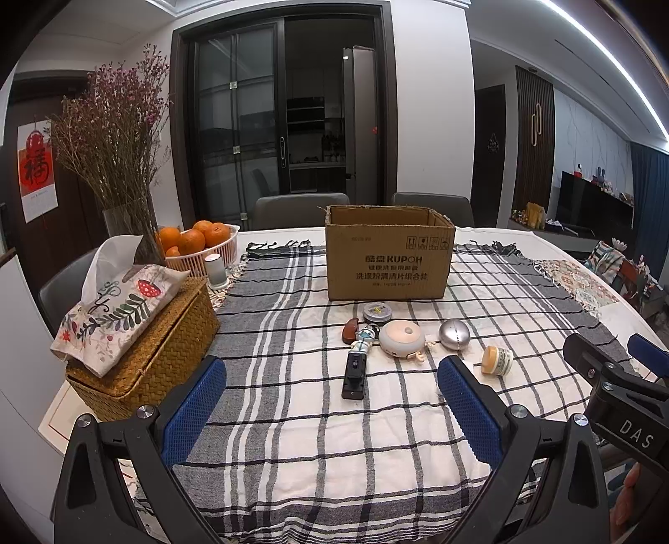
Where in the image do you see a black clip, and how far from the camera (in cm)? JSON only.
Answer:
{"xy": [354, 375], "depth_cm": 29.2}

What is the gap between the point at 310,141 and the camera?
11.292 feet

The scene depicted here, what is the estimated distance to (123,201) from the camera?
0.348 m

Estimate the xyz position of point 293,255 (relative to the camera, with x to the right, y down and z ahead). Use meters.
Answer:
(-0.102, -0.078, 0.687)

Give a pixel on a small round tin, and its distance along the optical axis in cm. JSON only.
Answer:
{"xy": [377, 312], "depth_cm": 42.8}

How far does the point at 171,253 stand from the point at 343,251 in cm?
45.5

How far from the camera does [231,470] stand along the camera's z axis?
20.9cm

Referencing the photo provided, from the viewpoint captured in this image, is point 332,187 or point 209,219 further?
point 332,187

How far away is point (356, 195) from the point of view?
6.128 ft

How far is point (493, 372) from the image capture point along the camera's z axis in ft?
0.970

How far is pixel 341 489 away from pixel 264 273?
19.61 inches

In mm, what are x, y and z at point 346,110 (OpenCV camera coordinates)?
(106, -1257, 1552)

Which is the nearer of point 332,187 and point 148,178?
point 148,178

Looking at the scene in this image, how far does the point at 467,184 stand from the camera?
1589mm

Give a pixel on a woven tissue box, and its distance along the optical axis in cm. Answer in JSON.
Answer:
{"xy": [146, 356], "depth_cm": 23.4}

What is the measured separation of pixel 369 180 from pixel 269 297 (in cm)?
157.5

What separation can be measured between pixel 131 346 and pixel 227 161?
1723 mm

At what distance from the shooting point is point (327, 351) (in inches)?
14.88

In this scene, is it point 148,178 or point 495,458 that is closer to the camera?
point 495,458

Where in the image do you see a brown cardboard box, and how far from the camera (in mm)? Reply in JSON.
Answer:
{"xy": [388, 255], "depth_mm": 437}

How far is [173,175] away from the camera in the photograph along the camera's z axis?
148.7 cm
